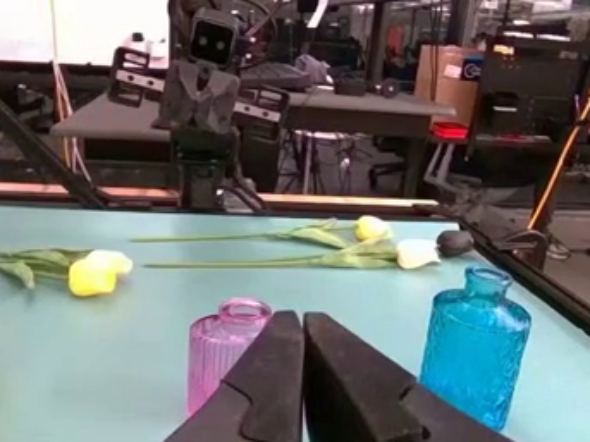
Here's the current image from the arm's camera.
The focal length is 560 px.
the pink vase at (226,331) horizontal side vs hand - left
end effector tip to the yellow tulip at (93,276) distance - 0.439 meters
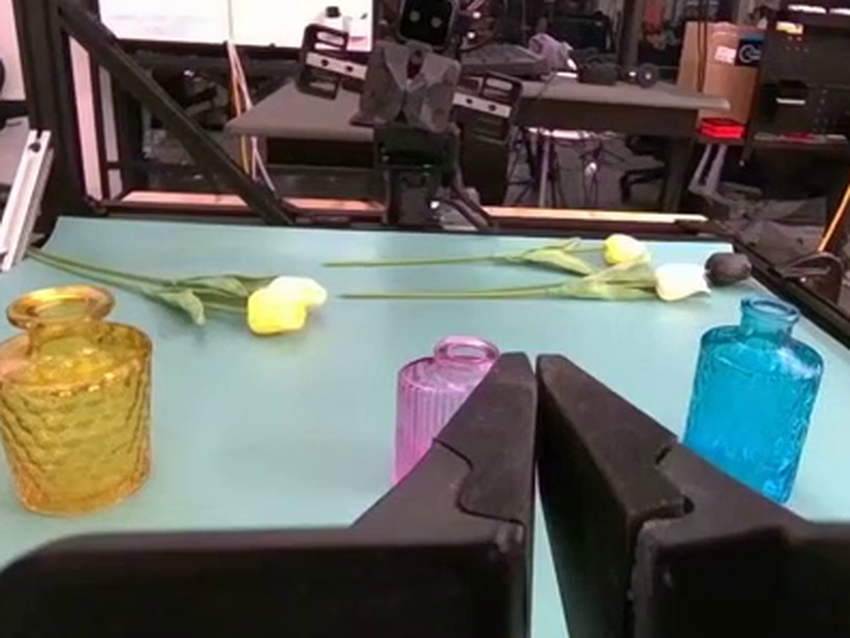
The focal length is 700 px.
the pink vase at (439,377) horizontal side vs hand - left
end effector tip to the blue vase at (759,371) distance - 0.283 meters
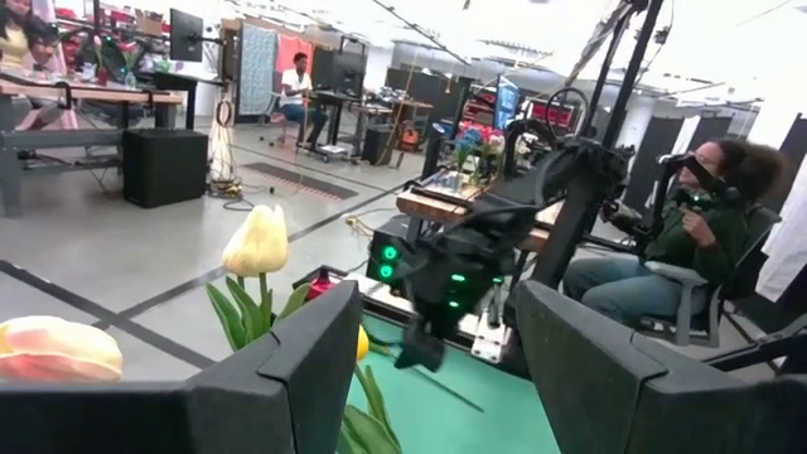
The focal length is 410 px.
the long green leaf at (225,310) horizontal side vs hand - left
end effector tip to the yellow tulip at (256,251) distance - 0.200 meters
